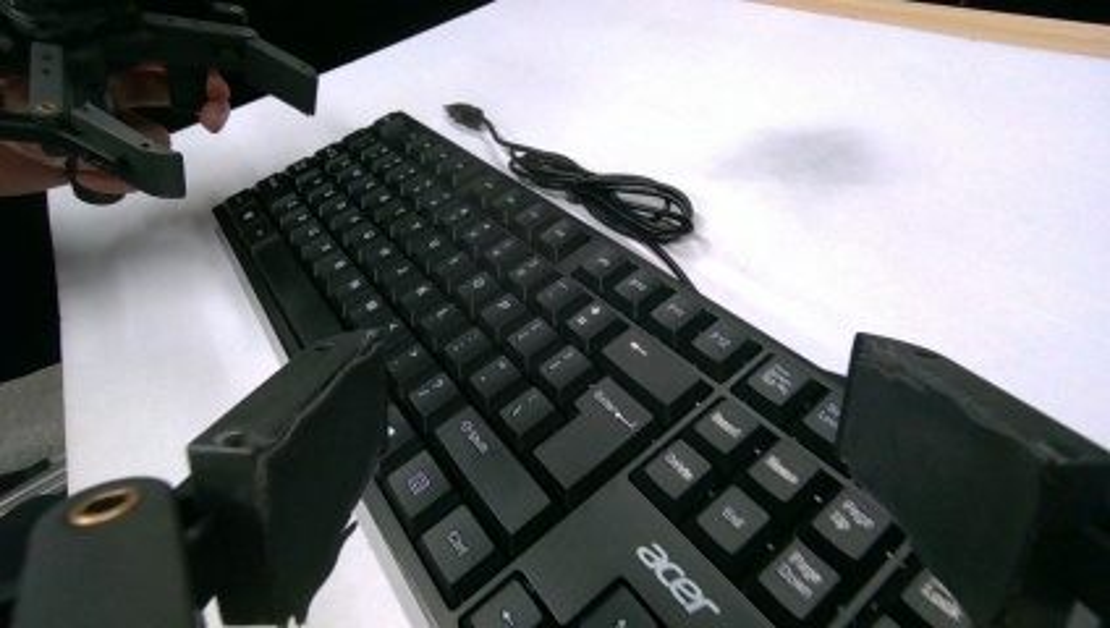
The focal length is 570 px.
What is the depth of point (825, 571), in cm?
12.8
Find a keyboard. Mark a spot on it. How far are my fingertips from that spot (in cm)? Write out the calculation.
Where the fingertips would meet: at (599, 347), depth: about 11.2 cm
Keyboard: at (613, 488), depth: about 15.6 cm
Ahead = object depth - fingertip depth = 15.6 - 11.2 = 4.4 cm
Right of the fingertips: about 0.7 cm
Down from the fingertips: about 4.1 cm
Straight-line distance = sqrt(ahead^2 + right^2 + down^2) = sqrt(4.4^2 + 0.7^2 + 4.1^2) = 6.1 cm
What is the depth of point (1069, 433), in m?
0.062
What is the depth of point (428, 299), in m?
0.224
